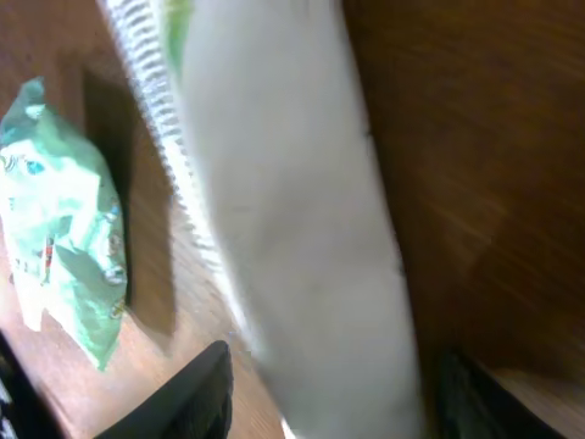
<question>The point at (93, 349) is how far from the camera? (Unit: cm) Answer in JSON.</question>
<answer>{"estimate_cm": 19.8}</answer>
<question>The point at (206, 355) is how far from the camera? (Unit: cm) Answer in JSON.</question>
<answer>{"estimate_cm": 8.5}</answer>
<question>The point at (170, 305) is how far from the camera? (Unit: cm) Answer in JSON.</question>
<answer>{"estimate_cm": 19.4}</answer>
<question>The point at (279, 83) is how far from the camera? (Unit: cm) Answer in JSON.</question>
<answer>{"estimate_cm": 8.7}</answer>
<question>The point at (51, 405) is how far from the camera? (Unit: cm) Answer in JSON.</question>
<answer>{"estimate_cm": 40.0}</answer>
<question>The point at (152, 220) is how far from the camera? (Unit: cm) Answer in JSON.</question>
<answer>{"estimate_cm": 18.7}</answer>
